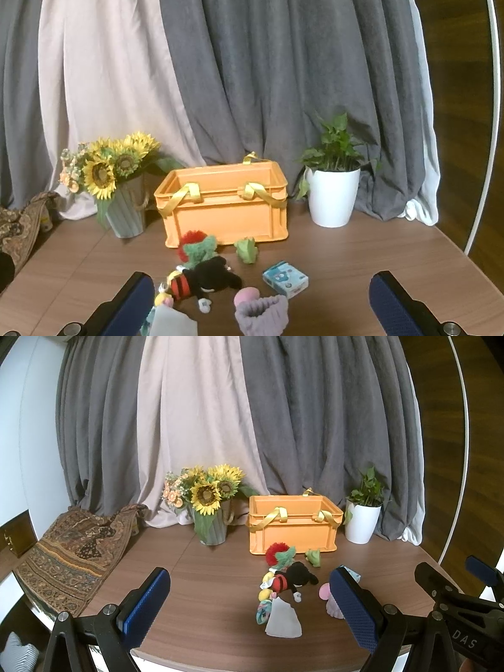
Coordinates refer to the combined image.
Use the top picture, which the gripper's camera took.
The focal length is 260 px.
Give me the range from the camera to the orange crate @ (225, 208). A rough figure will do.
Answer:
~56cm.
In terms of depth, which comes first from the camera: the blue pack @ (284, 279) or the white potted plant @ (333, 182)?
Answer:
The blue pack.
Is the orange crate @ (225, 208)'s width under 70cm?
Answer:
Yep.
